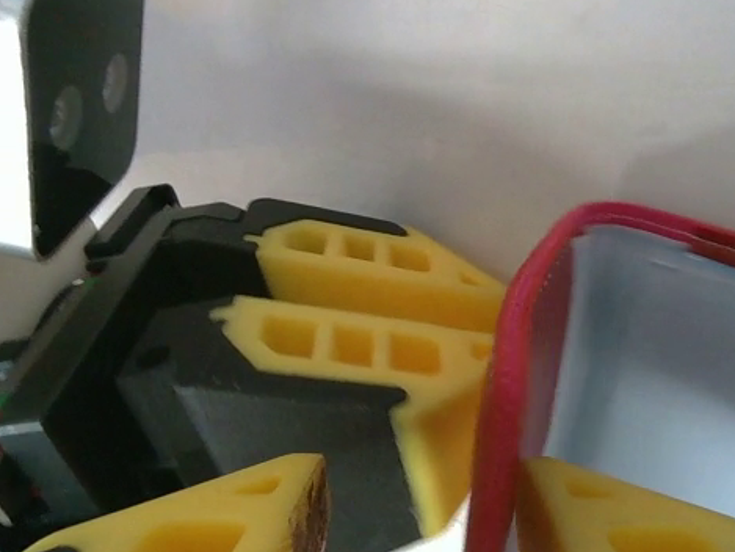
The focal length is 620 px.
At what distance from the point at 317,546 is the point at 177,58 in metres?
0.217

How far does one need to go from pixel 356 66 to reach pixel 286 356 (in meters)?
0.098

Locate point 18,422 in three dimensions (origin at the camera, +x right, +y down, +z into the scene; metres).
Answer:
(-0.052, 0.022, 0.096)

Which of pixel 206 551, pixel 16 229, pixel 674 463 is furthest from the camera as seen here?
pixel 674 463

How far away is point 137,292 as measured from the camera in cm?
12.5

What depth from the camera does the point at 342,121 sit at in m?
0.182

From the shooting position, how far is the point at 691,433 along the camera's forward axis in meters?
0.118

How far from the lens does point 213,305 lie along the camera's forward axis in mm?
120

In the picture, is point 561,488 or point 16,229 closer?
point 561,488

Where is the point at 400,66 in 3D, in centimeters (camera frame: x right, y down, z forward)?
(0.9, -5.5, 16.0)

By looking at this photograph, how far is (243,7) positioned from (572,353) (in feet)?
0.520

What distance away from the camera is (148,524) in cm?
7.2

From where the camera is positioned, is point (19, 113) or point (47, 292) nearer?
point (19, 113)

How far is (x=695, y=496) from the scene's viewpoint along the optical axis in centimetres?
12.1

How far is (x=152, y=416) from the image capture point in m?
0.110

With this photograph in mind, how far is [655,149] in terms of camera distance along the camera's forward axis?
4.47 inches

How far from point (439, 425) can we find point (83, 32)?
86 mm

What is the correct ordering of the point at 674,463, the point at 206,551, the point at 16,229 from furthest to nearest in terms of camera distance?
the point at 674,463
the point at 16,229
the point at 206,551

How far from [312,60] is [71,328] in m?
0.111

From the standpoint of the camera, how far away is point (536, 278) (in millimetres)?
97

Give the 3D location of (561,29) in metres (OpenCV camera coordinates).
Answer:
(0.040, -0.051, 0.123)

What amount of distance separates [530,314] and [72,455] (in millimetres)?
75
